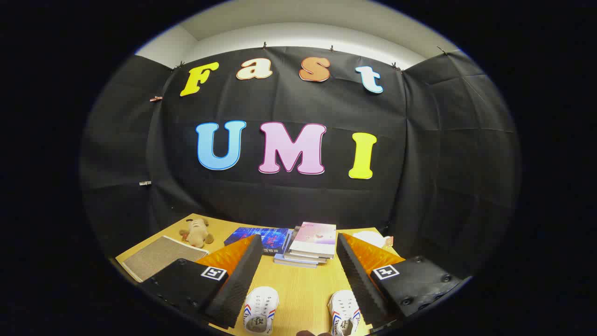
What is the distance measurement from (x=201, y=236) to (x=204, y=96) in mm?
1003

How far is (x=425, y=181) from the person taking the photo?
30.54 inches

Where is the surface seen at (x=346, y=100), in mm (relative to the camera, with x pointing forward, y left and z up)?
(848, -277, 543)

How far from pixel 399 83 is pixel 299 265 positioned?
1535mm

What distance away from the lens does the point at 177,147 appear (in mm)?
800

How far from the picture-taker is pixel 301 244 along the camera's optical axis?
1.625 feet

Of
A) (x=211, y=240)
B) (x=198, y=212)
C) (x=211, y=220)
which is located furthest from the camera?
(x=198, y=212)

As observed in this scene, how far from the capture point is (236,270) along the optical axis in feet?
0.238

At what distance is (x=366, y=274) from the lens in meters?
0.067

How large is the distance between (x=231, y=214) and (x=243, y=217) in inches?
3.36

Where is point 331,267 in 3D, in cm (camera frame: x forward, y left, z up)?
(46.2, -10.5, -39.6)

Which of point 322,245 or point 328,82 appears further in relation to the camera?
point 328,82

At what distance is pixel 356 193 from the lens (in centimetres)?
89.5

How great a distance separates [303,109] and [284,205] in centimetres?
65.6

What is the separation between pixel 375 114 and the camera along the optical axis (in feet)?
2.846

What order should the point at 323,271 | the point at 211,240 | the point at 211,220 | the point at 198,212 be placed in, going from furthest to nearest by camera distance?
the point at 198,212, the point at 211,220, the point at 211,240, the point at 323,271

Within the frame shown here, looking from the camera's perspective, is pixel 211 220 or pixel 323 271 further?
pixel 211 220

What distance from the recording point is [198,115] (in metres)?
0.781

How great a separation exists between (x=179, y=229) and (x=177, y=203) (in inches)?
14.59

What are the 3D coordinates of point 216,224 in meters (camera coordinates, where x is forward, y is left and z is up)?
(0.753, 0.507, -0.338)

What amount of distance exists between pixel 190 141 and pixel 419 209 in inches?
63.80

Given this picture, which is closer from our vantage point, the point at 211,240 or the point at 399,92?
the point at 211,240

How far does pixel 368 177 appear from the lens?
35.41 inches
